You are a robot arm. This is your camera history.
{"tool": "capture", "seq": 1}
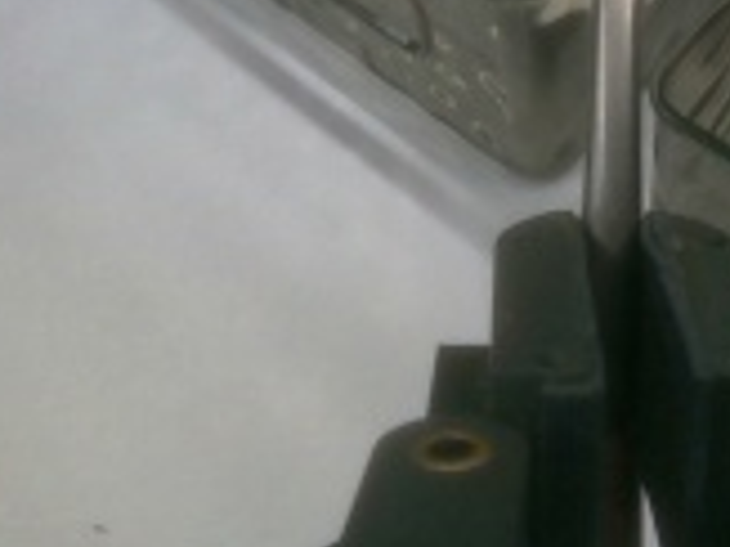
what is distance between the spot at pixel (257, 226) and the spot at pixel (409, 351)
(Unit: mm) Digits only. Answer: 57
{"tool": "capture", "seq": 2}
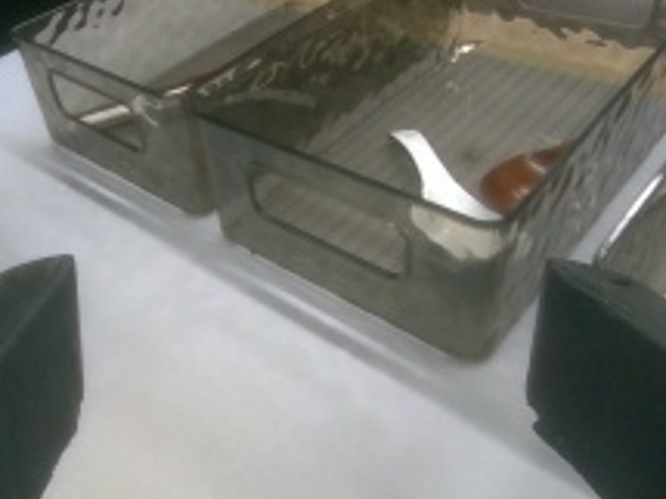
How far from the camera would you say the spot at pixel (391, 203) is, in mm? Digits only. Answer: 254
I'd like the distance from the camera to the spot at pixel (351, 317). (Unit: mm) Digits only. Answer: 308
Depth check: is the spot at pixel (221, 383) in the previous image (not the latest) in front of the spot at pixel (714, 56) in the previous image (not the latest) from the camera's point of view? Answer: Nope
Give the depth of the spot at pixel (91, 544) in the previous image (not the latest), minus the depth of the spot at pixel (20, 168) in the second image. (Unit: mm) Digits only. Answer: -168
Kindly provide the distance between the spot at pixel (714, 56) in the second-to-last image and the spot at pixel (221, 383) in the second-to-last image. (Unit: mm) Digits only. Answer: 143
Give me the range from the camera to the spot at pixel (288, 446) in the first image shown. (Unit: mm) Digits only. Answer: 243
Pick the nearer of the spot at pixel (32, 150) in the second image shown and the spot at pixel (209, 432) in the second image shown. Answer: spot at pixel (209, 432) in the second image shown
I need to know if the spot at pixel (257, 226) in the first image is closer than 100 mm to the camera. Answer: Nope
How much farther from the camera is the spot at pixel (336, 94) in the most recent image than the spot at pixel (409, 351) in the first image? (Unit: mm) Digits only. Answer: 159
